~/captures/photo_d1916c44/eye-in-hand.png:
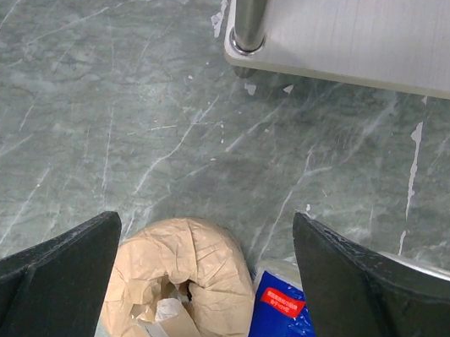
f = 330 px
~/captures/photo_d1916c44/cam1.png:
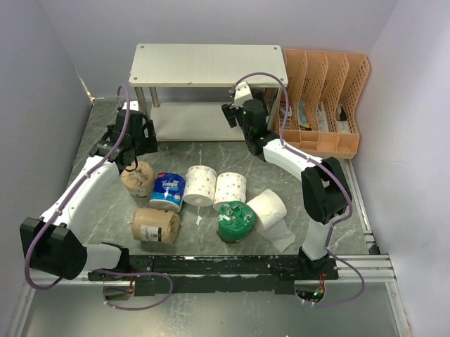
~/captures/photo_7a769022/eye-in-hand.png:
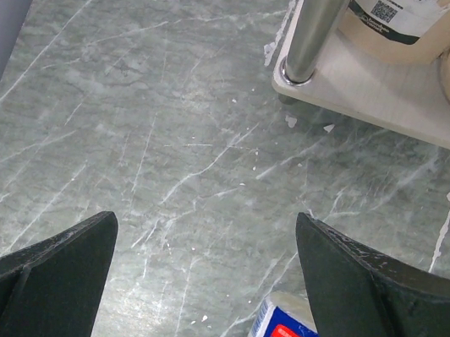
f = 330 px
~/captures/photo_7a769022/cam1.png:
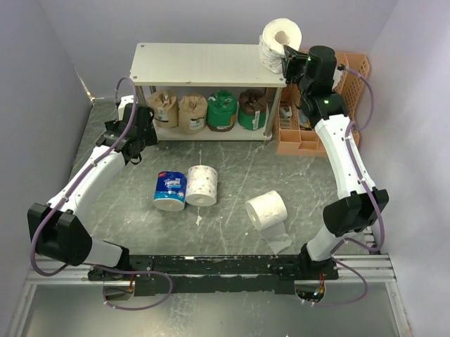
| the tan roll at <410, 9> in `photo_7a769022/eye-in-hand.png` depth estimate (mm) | 207 |
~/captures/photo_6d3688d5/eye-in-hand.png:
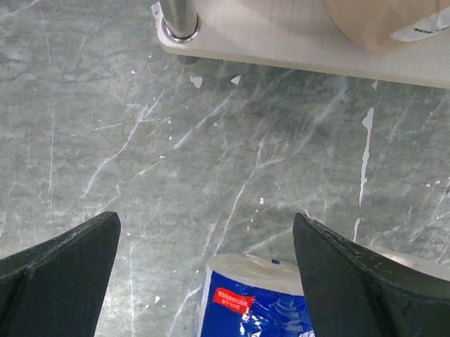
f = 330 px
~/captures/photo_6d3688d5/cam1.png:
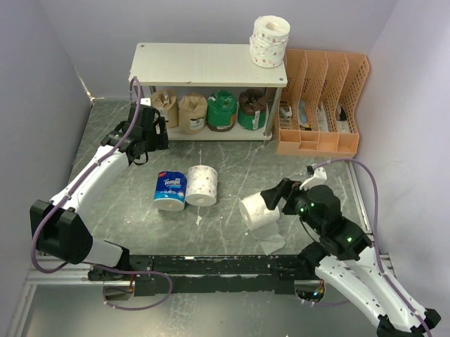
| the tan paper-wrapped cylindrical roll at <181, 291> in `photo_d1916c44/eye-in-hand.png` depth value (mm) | 222 |
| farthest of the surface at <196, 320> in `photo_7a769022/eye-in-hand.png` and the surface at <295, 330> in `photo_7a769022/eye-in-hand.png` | surface at <196, 320> in `photo_7a769022/eye-in-hand.png` |
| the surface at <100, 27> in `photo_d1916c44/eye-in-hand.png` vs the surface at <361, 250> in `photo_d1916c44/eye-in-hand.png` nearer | surface at <361, 250> in `photo_d1916c44/eye-in-hand.png` |
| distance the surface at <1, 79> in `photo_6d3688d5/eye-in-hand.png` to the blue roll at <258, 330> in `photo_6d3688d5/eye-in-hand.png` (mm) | 330 |
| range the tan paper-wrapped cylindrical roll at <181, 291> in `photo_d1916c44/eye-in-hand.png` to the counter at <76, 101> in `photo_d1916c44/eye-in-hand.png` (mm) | 233 |
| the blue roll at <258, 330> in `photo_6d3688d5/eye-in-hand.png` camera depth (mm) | 230 |
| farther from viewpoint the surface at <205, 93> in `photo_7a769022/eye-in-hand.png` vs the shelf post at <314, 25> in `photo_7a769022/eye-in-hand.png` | surface at <205, 93> in `photo_7a769022/eye-in-hand.png` |
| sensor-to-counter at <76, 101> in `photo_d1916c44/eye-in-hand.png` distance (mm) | 344 |
